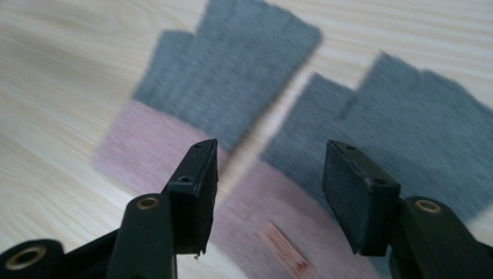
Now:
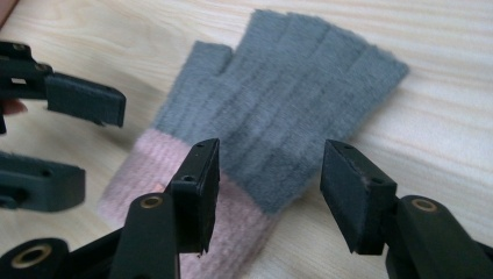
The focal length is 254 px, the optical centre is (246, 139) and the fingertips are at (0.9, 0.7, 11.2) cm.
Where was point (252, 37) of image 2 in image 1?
[208, 17]
